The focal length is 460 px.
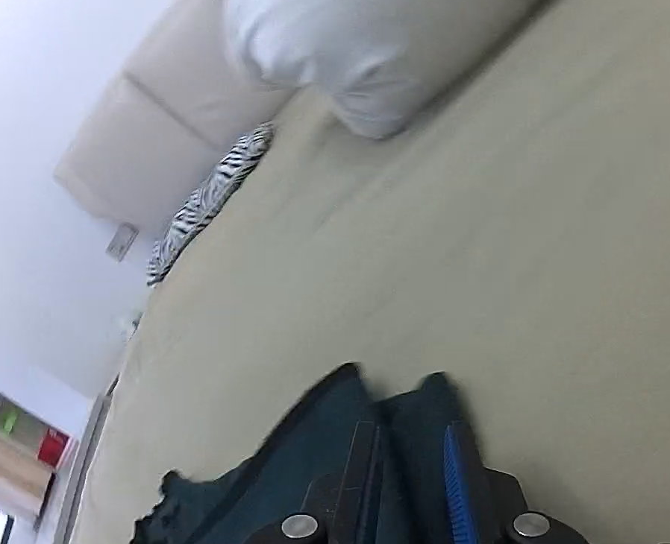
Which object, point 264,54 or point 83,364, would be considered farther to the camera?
point 83,364

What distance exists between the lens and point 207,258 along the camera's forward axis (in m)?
0.77

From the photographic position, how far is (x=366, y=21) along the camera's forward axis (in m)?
0.29

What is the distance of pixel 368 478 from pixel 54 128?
1.87 m

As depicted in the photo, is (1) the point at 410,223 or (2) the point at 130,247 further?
(2) the point at 130,247

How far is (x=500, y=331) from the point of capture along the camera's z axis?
14.7 cm

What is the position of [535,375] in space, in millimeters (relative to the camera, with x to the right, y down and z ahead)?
(58, 30, 124)

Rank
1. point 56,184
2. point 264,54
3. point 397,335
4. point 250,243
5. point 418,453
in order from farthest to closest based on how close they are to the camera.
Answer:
point 56,184 → point 250,243 → point 264,54 → point 397,335 → point 418,453

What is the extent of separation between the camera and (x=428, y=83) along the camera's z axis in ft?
1.07

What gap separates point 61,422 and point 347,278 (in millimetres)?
1949

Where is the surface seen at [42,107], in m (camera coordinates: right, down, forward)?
(-1.131, -0.640, 1.434)

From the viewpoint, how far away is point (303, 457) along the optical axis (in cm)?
19.6

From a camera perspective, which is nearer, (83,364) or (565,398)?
(565,398)

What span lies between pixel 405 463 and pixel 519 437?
0.137 feet

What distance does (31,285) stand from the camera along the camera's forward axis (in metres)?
1.71

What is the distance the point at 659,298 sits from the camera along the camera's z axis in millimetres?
103

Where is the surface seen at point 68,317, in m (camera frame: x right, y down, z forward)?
(-1.182, 0.165, 1.795)

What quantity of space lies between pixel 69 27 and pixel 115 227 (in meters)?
0.81

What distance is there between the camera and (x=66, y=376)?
161.7 cm

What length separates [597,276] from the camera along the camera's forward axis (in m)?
0.12

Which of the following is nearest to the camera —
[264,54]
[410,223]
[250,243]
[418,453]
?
[418,453]

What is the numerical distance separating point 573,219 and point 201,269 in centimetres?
68.0

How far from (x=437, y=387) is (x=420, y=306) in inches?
1.86
